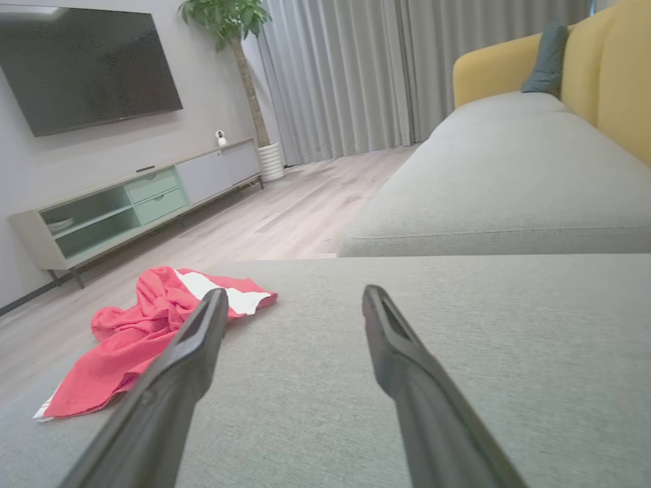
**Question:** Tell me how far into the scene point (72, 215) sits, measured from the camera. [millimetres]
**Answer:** roughly 1824 millimetres

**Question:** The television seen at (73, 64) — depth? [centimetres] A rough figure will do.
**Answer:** roughly 203 centimetres

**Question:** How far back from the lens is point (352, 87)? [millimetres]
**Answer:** roughly 3761 millimetres

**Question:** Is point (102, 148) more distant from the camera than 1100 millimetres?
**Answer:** yes

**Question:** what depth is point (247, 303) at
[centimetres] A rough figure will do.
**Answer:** roughly 38 centimetres

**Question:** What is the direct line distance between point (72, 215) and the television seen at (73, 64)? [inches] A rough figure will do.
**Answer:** roughly 40 inches

